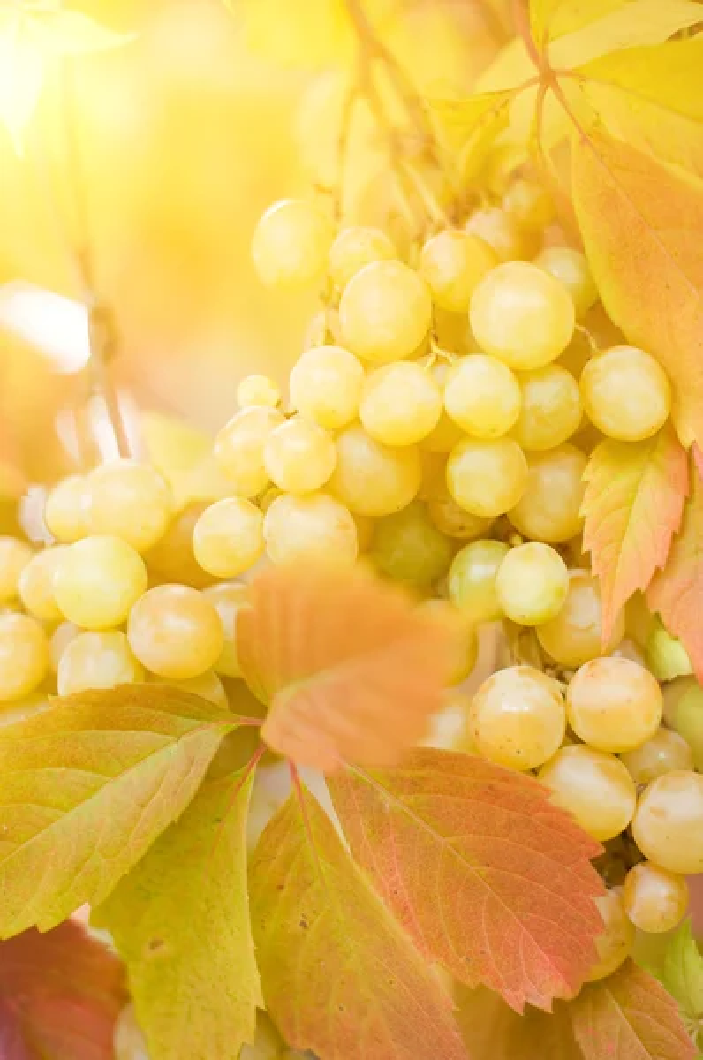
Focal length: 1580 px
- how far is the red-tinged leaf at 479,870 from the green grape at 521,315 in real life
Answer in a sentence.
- It's about 8.8 centimeters.
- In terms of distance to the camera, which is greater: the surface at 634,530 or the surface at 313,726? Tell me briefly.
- the surface at 634,530
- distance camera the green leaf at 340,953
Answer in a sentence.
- I'd estimate 25.3 centimeters.
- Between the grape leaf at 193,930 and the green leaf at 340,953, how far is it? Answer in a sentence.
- The distance is about 2.4 centimeters.
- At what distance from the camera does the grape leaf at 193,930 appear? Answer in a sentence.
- The depth is 25.1 centimeters.
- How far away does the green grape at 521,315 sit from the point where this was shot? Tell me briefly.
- 25.4 centimeters or so.
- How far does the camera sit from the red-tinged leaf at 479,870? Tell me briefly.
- About 24.6 centimeters.
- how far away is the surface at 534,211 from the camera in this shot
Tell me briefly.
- Looks like 28.8 centimeters.
